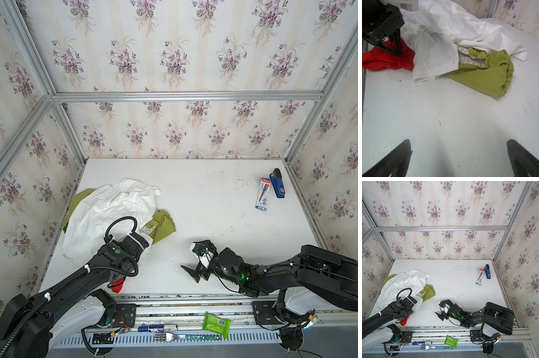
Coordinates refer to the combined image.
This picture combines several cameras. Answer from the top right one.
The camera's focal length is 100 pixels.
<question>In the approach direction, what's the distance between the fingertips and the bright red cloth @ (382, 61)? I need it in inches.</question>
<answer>7.1 in.</answer>
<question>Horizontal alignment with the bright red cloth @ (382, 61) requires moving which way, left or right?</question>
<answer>Left.</answer>
